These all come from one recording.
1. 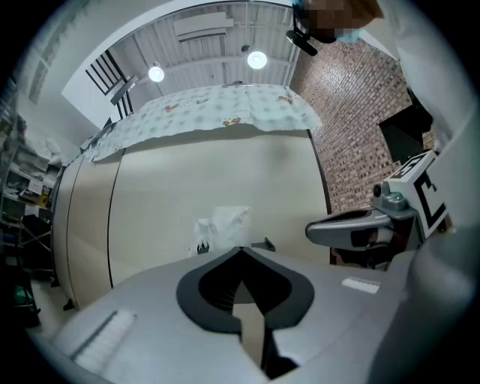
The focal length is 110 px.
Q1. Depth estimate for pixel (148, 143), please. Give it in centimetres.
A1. 39.8 centimeters

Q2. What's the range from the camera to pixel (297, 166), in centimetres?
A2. 34.8 centimeters

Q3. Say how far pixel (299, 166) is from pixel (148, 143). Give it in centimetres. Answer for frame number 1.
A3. 61.6 centimeters

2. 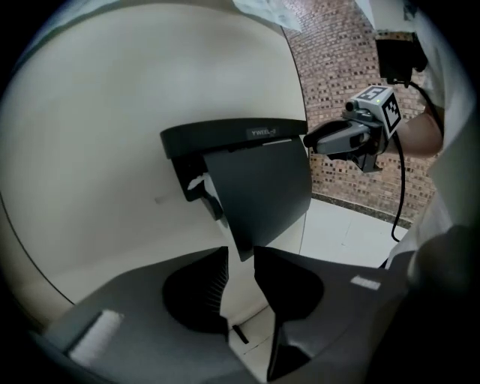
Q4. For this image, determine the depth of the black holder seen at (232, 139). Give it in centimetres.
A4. 10.0 centimeters

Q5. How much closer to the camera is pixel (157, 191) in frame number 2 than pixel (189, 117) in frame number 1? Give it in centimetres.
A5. 25.4 centimeters

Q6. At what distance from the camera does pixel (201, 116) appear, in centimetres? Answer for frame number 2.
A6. 15.8 centimeters

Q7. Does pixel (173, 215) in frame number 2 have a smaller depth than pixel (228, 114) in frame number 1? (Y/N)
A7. Y

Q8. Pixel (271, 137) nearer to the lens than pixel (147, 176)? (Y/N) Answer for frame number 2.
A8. Y

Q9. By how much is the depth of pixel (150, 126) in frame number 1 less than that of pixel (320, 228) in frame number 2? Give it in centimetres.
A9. 110.2 centimeters

